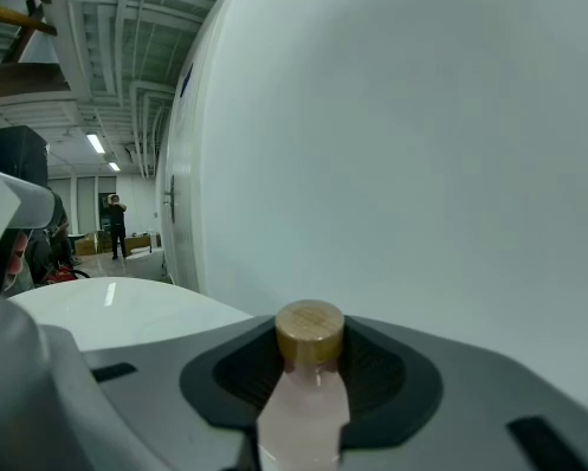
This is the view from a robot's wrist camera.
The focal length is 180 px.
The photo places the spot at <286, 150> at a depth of 203 millimeters.
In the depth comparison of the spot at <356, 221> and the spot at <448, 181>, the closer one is the spot at <448, 181>.
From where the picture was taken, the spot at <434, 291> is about 106 millimeters away.
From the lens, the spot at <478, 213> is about 78 millimeters away.
